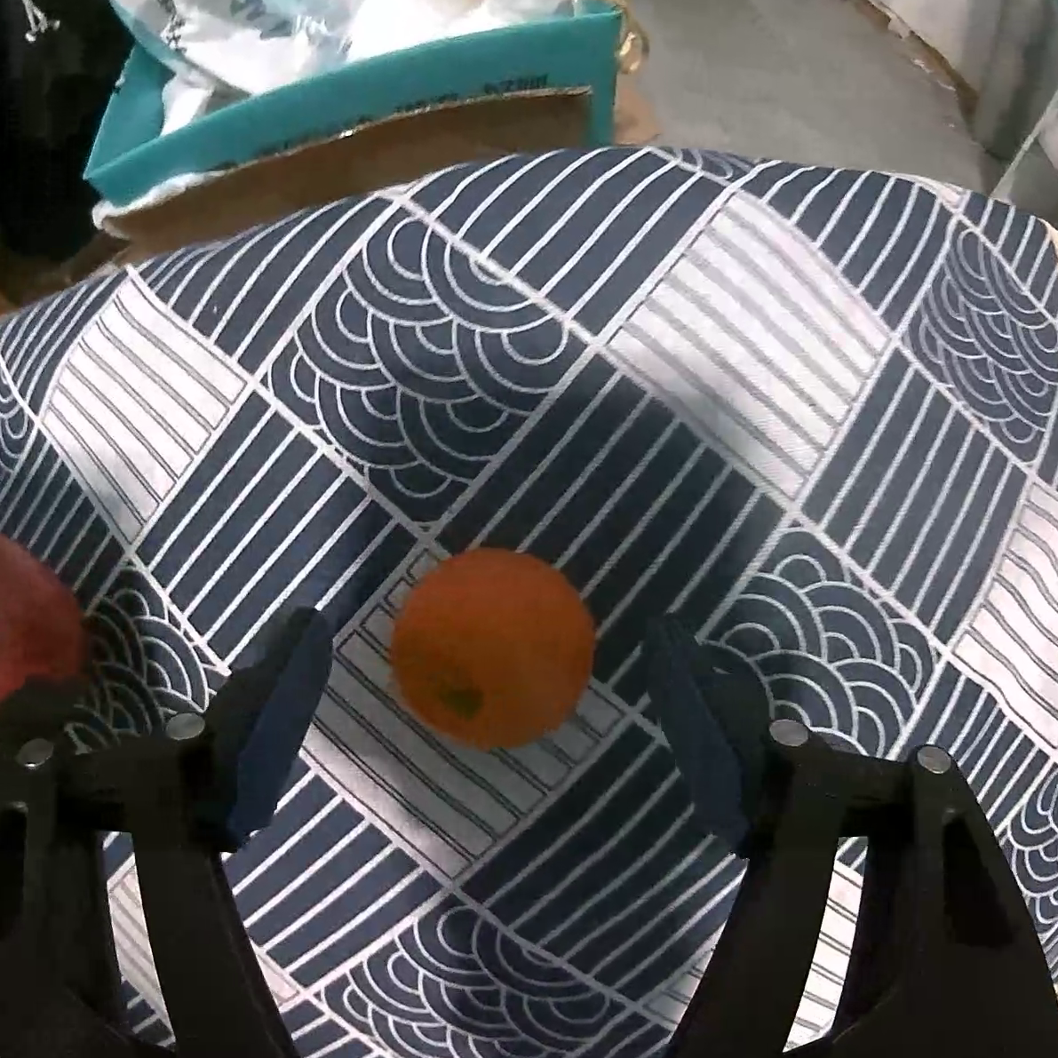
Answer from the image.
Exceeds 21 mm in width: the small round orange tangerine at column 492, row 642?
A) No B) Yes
B
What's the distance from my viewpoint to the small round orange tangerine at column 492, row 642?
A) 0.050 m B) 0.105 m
B
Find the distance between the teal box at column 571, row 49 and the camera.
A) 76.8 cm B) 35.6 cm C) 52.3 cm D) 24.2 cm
D
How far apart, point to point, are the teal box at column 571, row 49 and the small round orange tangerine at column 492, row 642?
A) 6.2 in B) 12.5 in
B
